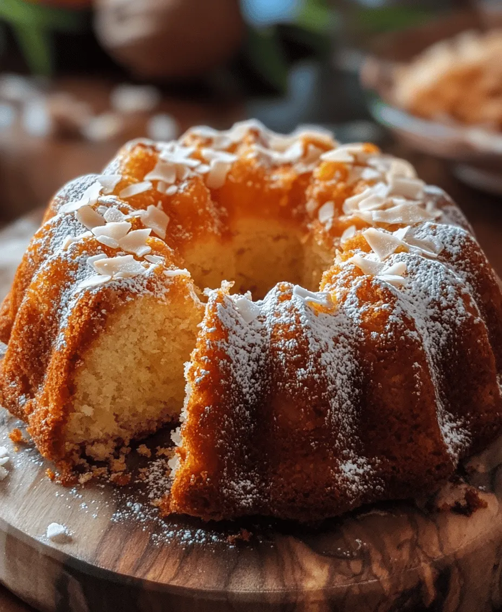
Between the cake hole in center and the coconut flake near [119, 266], the one that would be longer end to end is the cake hole in center.
Comparing how far the cake hole in center and the coconut flake near [119, 266] are from the camera, the farther is the cake hole in center.
